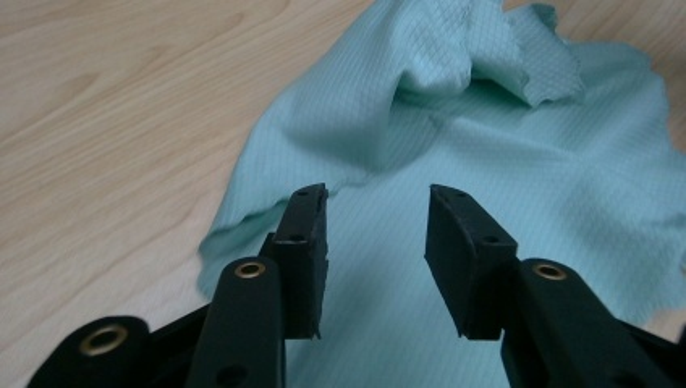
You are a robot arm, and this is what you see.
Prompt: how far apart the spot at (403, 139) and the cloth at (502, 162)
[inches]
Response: 1.9 in

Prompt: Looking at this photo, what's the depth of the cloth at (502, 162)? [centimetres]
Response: 16.3 cm

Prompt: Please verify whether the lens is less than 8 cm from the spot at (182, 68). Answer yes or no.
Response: no

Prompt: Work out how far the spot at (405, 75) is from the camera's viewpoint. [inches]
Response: 5.5 in

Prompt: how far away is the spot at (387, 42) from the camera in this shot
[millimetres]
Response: 140 mm

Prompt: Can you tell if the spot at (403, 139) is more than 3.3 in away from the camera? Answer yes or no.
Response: yes

